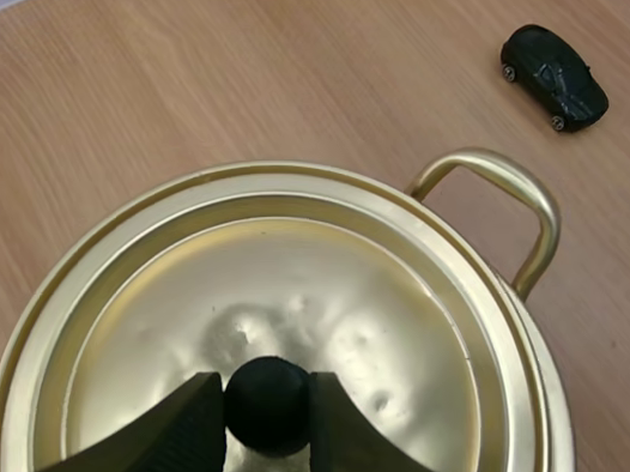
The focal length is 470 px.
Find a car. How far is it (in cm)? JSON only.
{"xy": [552, 78], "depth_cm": 24.9}
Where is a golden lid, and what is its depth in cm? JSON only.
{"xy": [283, 298], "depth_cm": 15.4}
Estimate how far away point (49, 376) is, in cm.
14.6
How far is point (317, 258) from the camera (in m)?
0.16
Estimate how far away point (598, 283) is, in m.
0.23
